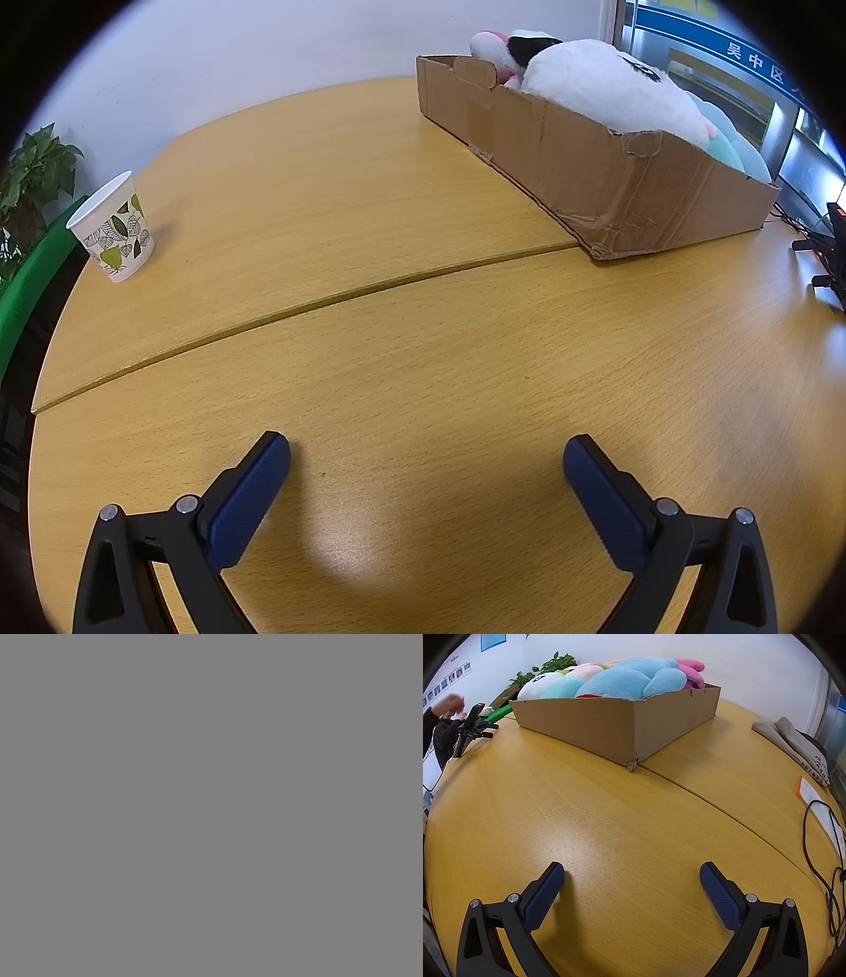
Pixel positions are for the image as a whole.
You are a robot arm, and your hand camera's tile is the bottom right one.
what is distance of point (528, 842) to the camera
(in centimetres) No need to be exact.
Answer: 12 centimetres
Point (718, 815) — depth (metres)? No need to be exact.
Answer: 0.14 metres
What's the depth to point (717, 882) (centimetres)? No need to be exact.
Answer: 8 centimetres
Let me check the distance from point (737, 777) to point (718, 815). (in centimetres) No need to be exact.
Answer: 8 centimetres
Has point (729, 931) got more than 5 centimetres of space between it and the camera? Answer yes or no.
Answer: yes
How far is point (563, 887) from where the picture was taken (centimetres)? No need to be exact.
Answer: 10 centimetres
